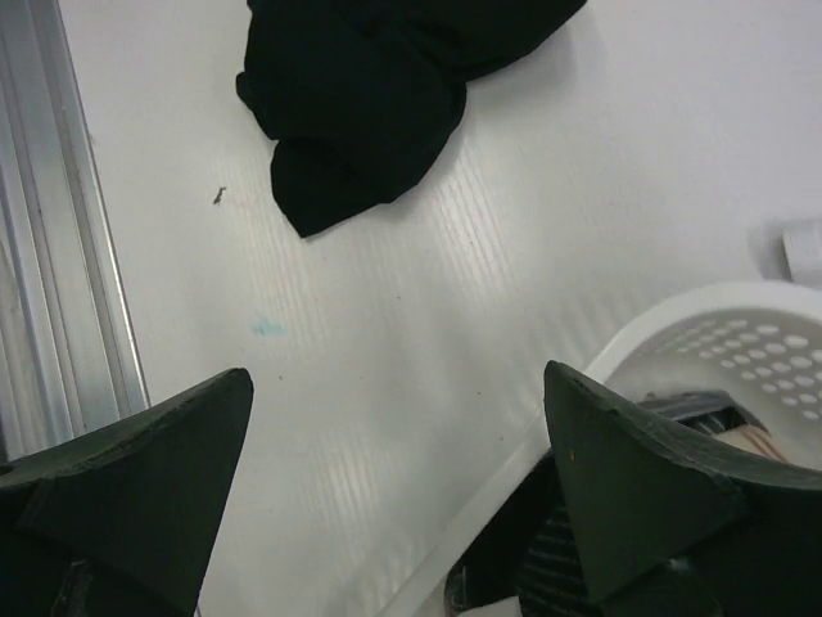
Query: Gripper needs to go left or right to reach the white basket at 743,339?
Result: For the white basket at 743,339, it's right.
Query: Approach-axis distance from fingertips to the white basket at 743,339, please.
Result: 4.9 centimetres along the approach axis.
